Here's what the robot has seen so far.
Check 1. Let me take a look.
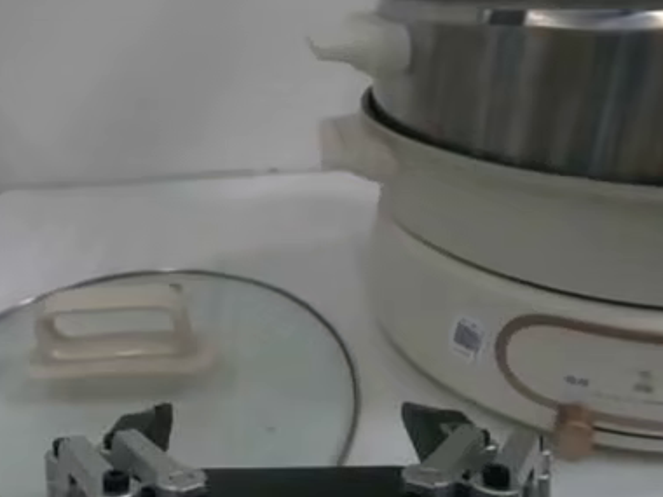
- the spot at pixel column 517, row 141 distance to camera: 0.26 metres
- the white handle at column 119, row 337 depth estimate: 0.33 metres
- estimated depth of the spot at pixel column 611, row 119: 0.23 metres
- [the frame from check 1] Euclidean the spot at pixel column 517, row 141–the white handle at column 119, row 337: 0.24 metres
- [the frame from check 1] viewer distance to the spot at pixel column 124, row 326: 0.35 metres
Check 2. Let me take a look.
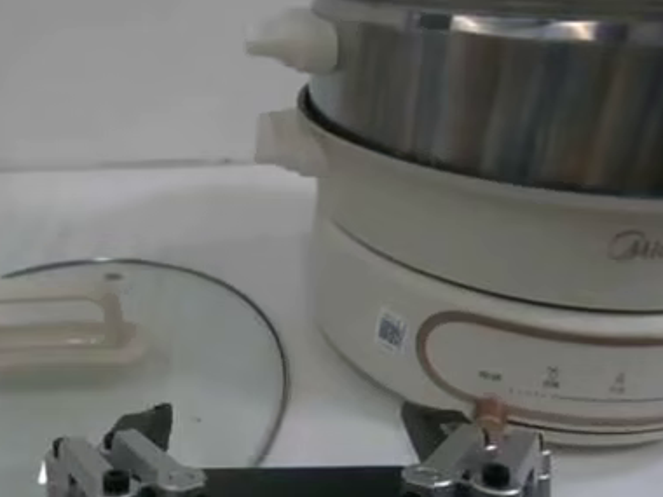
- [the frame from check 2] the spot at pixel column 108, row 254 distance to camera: 0.48 metres
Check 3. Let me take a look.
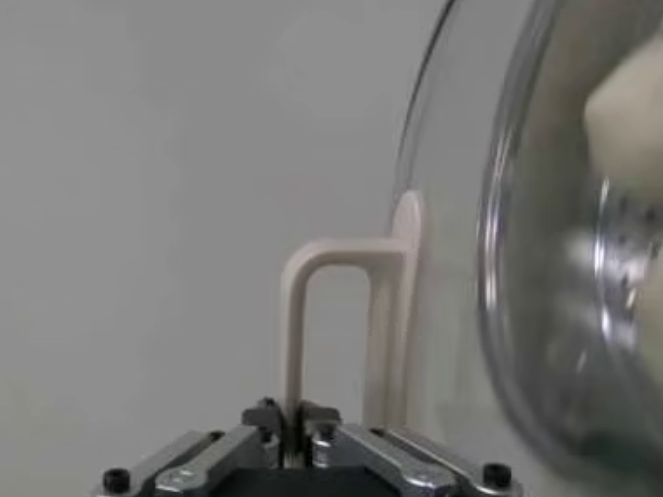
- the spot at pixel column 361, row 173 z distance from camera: 0.54 metres
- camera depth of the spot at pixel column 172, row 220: 0.52 metres
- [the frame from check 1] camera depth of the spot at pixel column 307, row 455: 0.30 metres
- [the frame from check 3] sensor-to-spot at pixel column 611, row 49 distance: 0.32 metres
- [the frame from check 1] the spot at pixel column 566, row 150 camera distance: 0.25 metres
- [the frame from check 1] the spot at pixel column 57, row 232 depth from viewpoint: 0.54 metres
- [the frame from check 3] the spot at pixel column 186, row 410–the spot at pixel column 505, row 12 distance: 0.47 metres
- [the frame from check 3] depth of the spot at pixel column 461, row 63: 0.53 metres
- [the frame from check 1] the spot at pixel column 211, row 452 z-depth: 0.30 metres
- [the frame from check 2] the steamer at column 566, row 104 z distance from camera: 0.23 metres
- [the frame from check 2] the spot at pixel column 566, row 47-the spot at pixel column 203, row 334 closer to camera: the spot at pixel column 566, row 47
